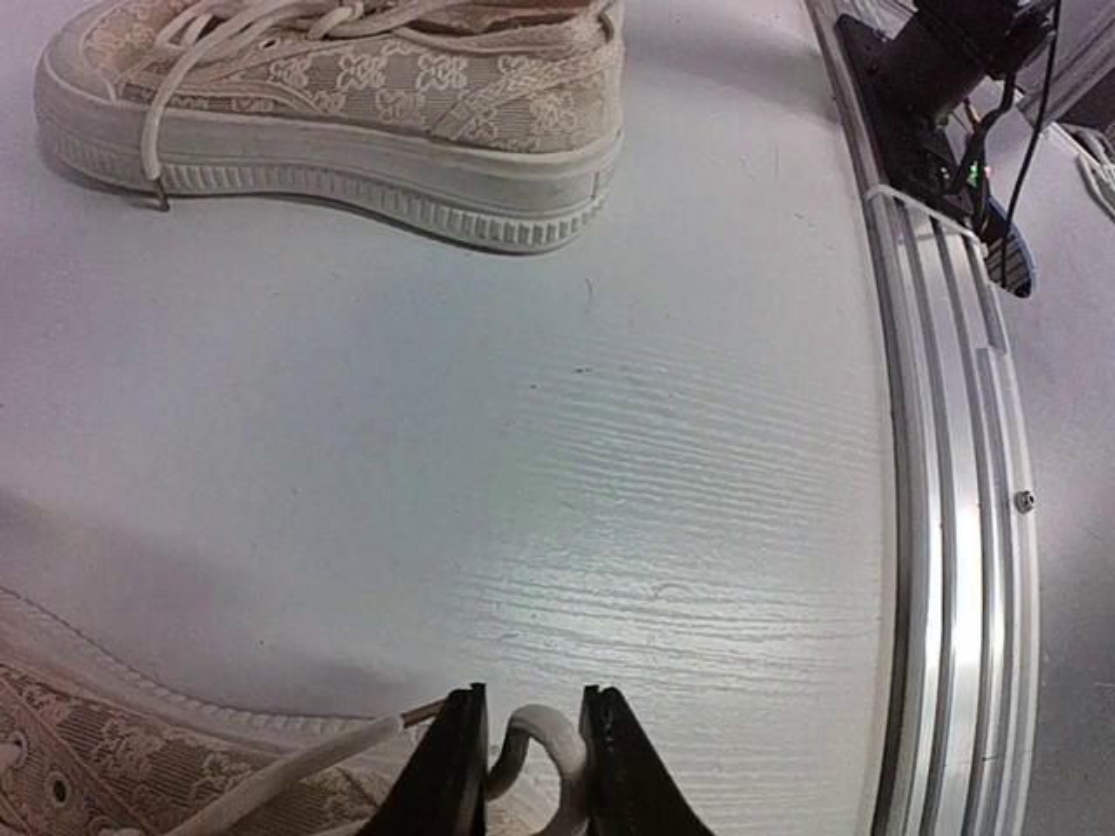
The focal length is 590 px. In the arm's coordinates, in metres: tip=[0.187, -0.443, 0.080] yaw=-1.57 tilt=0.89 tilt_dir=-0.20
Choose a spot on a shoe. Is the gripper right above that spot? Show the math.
Shoe: pixel (462, 121)
Spot straight below the gripper: (544, 707)
Error right in the image ≈ -0.022 m
Error up in the image ≈ 0.157 m
Image right, in the arm's axes = (cos(yaw), sin(yaw)) = (cos(-1.57), sin(-1.57)) = (0.001, -1.000)
Image up, in the arm's axes = (-sin(yaw), cos(yaw)) = (1.000, 0.001)
Move = error right × image right + error up × image up = -0.022 × (0.001, -1.000) + 0.157 × (1.000, 0.001) = (0.157, 0.022) m
New position = tip + move = (0.187, -0.443) + (0.157, 0.022) = (0.344, -0.421) m
Distance to move = √(0.157² + 0.022²) = 0.159 m
Lined up (within 0.02 m)? 0.159 ≥ 0.02, so no
